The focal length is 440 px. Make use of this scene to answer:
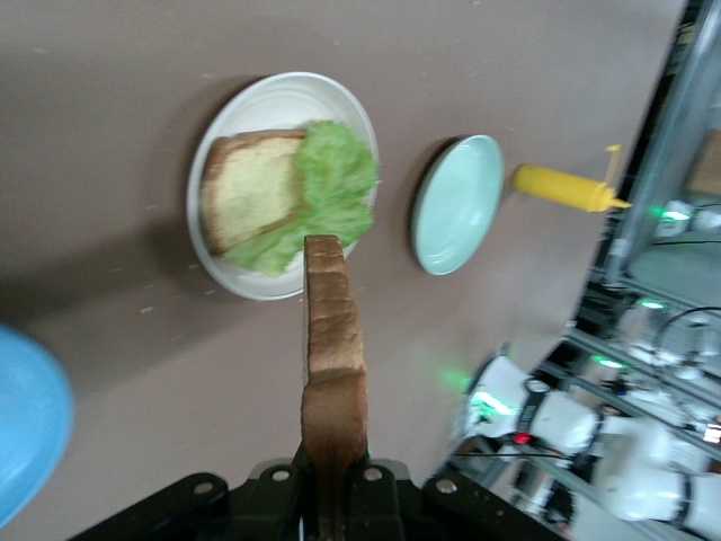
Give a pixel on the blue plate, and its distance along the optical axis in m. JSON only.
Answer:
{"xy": [28, 428], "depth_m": 0.305}

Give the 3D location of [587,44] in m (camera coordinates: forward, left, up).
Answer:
(0.791, -0.409, 0.422)

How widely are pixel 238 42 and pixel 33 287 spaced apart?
22.4 cm

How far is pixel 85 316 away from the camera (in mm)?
315

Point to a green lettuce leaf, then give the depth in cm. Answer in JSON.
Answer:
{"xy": [332, 182], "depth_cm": 40.3}

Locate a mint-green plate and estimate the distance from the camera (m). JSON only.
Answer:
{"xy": [456, 203], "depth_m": 0.642}

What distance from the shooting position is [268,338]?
0.467 m

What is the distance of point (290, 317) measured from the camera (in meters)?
0.479

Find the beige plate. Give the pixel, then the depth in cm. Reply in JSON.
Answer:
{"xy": [260, 95], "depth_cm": 33.4}

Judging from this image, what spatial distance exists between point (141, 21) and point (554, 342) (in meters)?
1.601

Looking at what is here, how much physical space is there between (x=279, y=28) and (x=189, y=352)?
0.286 meters

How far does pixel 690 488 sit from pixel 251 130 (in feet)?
3.233

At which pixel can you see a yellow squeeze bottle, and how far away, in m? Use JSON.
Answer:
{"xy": [563, 186], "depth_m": 0.727}

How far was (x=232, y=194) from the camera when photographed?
34.4cm

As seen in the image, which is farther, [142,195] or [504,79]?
[504,79]

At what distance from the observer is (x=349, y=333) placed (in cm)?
15.5

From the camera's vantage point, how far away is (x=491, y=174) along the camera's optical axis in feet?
2.155

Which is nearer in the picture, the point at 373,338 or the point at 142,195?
the point at 142,195

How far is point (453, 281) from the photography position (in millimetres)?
753

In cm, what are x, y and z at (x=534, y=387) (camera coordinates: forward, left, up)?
(101.3, -39.7, -26.0)

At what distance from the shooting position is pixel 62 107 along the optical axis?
0.260 m

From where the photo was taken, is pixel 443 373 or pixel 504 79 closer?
pixel 504 79
